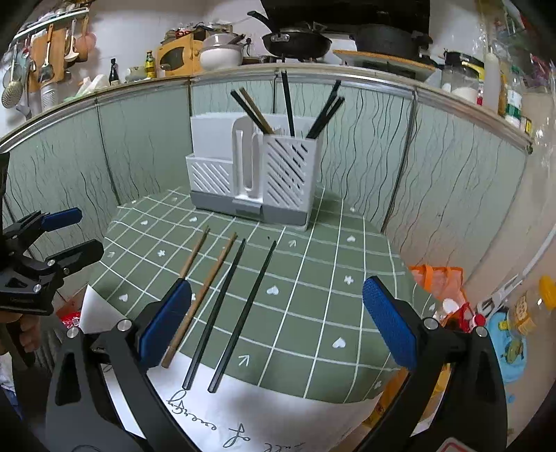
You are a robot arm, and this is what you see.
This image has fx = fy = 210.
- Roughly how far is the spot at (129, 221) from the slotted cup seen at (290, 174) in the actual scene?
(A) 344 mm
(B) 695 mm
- (A)
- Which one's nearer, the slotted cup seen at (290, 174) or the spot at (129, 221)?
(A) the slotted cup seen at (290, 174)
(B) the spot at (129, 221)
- (A)
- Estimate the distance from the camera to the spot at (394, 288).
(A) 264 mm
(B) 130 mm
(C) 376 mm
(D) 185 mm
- (A)
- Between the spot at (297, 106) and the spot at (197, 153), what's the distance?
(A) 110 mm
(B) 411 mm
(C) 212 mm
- (B)
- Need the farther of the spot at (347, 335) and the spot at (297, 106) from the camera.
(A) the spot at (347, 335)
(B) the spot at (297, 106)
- (B)
